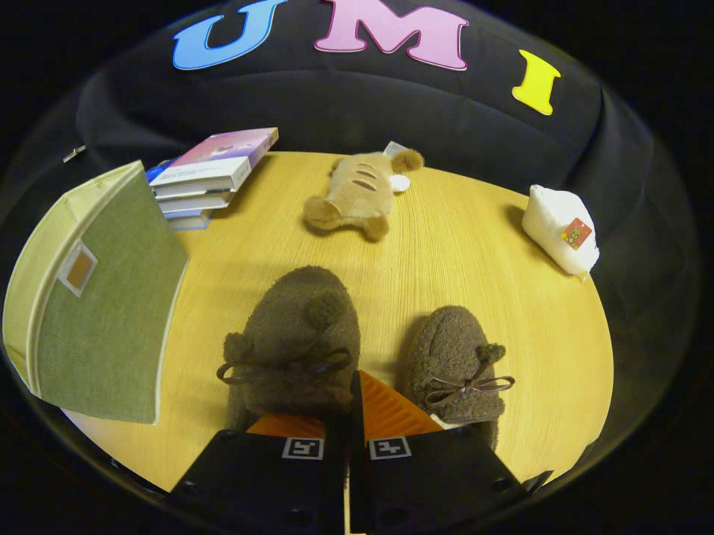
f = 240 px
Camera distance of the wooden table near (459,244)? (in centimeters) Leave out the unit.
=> 35.0
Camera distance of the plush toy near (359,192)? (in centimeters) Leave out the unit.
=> 31.4
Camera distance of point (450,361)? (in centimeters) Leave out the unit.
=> 17.4
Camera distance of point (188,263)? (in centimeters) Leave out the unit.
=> 28.0
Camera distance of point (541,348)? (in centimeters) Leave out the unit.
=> 23.9
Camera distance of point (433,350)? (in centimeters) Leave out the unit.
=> 18.6
